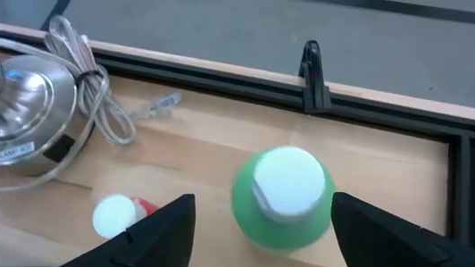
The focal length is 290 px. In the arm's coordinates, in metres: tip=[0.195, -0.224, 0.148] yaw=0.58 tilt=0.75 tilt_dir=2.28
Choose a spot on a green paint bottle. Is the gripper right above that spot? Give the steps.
Green paint bottle: pixel (282, 207)
Where the gripper would land: (270, 207)
Error right in the picture ≈ 0.004 m
Error up in the picture ≈ -0.001 m
Picture right, in the arm's axes = (cos(yaw), sin(yaw)) = (cos(0.58), sin(0.58)) = (0.836, 0.548)
Picture up, in the arm's axes = (-sin(yaw), cos(yaw)) = (-0.548, 0.836)
Move = error right × picture right + error up × picture up = 0.004 × (0.836, 0.548) + (-0.001) × (-0.548, 0.836) = (0.004, 0.001) m
New position = tip + move = (0.195, -0.224) + (0.004, 0.001) = (0.199, -0.223) m
Distance to move = √(0.004² + 0.001²) = 0.004 m
Lined up (within 0.02 m)? 0.004 < 0.02, so yes
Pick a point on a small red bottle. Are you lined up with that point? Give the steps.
Small red bottle: pixel (121, 214)
Where the gripper would land: (270, 207)
Error right in the picture ≈ -0.090 m
Error up in the picture ≈ 0.009 m (measured in the arm's xy plane; from this camera angle, the point appears below the landing spot)
Picture right, in the arm's axes = (cos(yaw), sin(yaw)) = (cos(0.58), sin(0.58)) = (0.836, 0.548)
Picture up, in the arm's axes = (-sin(yaw), cos(yaw)) = (-0.548, 0.836)
Move = error right × picture right + error up × picture up = -0.090 × (0.836, 0.548) + 0.009 × (-0.548, 0.836) = (-0.080, -0.042) m
New position = tip + move = (0.195, -0.224) + (-0.080, -0.042) = (0.115, -0.266) m
Distance to move = √((-0.080)² + (-0.042)²) = 0.090 m
Lined up (within 0.02 m)? 0.090 ≥ 0.02, so no
